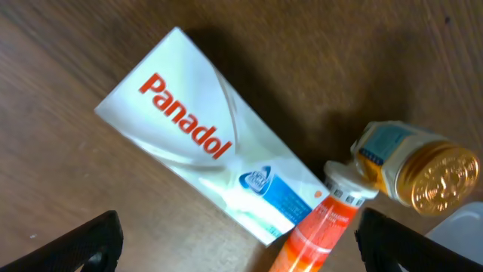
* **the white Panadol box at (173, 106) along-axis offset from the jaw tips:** 37 mm
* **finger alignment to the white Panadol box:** left 30 mm, up 35 mm
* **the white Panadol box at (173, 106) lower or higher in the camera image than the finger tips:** higher
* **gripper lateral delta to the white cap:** right 61 mm
